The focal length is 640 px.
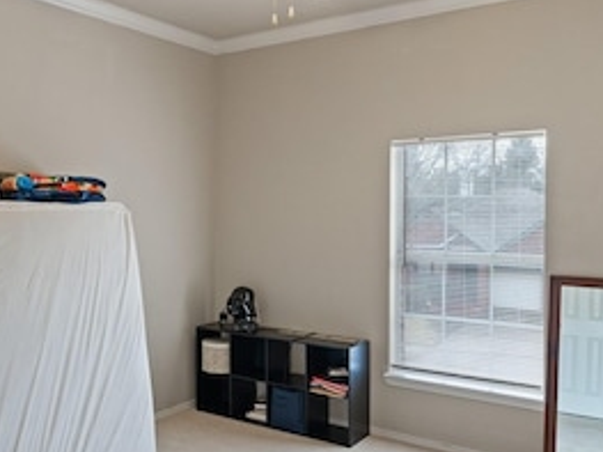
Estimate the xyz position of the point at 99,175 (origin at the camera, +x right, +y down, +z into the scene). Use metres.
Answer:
(-1.28, -0.32, 3.89)

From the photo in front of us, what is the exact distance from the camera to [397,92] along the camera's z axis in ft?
13.5

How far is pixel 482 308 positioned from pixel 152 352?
6.96 ft

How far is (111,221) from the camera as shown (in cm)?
327

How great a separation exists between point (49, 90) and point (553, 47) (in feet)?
9.17

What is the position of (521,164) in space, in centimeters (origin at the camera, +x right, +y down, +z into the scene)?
(120, -35, 381)

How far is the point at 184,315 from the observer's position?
456 centimetres

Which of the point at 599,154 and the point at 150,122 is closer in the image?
the point at 599,154

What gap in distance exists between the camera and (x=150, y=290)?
13.9 ft

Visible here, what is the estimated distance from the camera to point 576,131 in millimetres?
3632

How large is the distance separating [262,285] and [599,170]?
7.28ft

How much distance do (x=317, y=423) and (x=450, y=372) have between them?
89cm

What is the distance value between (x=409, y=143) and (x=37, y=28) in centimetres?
231

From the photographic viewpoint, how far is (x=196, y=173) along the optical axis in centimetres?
467

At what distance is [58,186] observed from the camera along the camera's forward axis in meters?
3.13

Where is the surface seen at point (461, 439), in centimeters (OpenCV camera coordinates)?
(91, 126, 397)

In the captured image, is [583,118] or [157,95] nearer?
[583,118]

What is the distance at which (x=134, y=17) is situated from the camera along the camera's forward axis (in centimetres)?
404

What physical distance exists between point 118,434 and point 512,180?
2.58 metres

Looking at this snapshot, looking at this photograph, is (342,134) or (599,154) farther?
(342,134)

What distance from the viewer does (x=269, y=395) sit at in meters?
4.27
